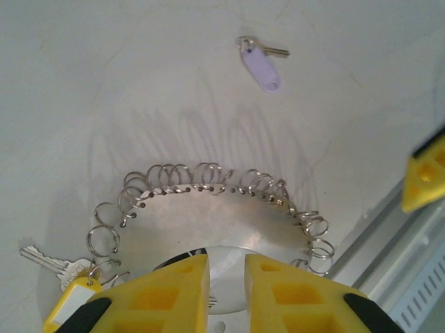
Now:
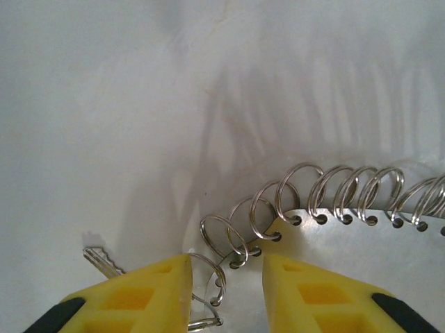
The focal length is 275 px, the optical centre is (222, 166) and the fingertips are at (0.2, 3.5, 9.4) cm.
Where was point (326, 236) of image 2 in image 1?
[168, 200]
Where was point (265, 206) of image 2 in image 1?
[134, 190]
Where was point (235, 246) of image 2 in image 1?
[121, 216]
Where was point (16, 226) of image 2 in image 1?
out of view
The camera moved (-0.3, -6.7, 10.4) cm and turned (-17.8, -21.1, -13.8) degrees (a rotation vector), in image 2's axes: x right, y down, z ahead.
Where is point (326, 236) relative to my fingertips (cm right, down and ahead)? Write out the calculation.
Same point in image 1: (168, 200)
Lens distortion: small
With the camera's turn undone = (168, 200) rotated by (17.8, 21.1, 13.8) degrees = (274, 112)
Shift in y = 112 - 236 = -124 px
Pixels from centre = 112 - 166 = -54 px
Depth = (focal length · move down - pixels from centre · move ahead) / shift = (275 · (-6.7) - (-54) · 10.4) / (-124) = (-1842.5 - (-561.6)) / (-124) = -1280.9 / (-124) = 10.3 cm
Right of the camera = (x - centre x) · depth / focal length = (326 - 222) · 10.3 / 275 = 3.9 cm
Down from the camera = (y - centre y) · depth / focal length = (236 - 166) · 10.3 / 275 = 2.6 cm
From the fingertips = (right, down, depth) - fingertips = (3.9, 2.6, 10.3) - (0.2, 3.5, 9.4) = (3.7, -0.9, 0.9) cm
If I closed now, would that point be between the fingertips? maybe
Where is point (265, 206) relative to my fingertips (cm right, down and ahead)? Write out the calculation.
Same point in image 1: (134, 190)
Lens distortion: small
With the camera's turn undone = (134, 190) rotated by (17.8, 21.1, 13.8) degrees = (244, 95)
Shift in y = 95 - 206 = -111 px
Pixels from centre = 95 - 166 = -71 px
Depth = (focal length · move down - pixels from centre · move ahead) / shift = (275 · (-6.7) - (-71) · 10.4) / (-111) = (-1842.5 - (-738.4)) / (-111) = -1104.1 / (-111) = 9.9 cm
Right of the camera = (x - centre x) · depth / focal length = (265 - 222) · 9.9 / 275 = 1.5 cm
Down from the camera = (y - centre y) · depth / focal length = (206 - 166) · 9.9 / 275 = 1.4 cm
From the fingertips = (right, down, depth) - fingertips = (1.5, 1.4, 9.9) - (0.2, 3.5, 9.4) = (1.3, -2.1, 0.5) cm
If I closed now, would that point be between the fingertips? maybe
